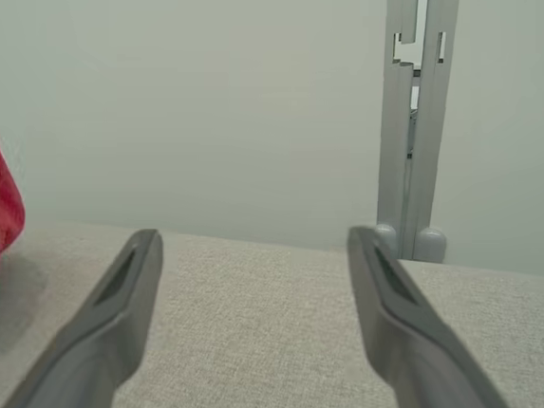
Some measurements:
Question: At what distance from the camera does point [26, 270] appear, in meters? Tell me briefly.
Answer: In this image, the depth of point [26, 270] is roughly 0.362 meters.

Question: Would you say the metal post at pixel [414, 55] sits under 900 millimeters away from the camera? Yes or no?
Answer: Yes

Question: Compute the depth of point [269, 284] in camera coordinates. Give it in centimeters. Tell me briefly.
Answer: Point [269, 284] sits 34.0 centimeters from the camera.

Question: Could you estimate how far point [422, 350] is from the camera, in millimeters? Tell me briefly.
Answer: Relative to the camera, point [422, 350] sits at a depth of 75 millimeters.

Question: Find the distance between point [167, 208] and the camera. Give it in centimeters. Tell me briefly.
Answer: The depth of point [167, 208] is 72.6 centimeters.

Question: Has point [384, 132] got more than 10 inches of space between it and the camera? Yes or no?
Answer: Yes

